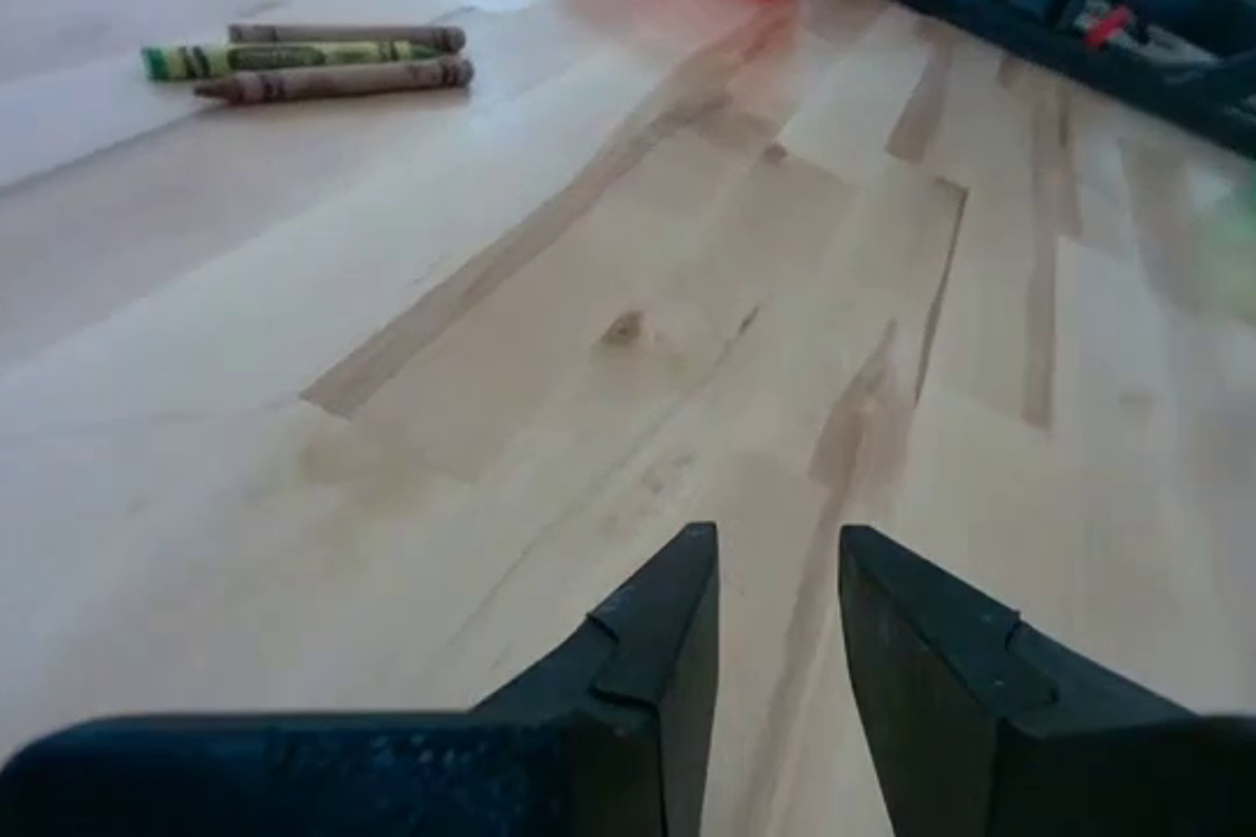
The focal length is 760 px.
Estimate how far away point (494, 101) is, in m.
0.27
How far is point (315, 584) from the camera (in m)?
0.13
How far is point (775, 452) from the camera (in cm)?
19.2
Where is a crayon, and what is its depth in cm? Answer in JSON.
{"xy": [317, 82], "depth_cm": 23.8}
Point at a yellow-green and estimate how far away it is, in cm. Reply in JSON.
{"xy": [219, 59], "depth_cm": 22.8}
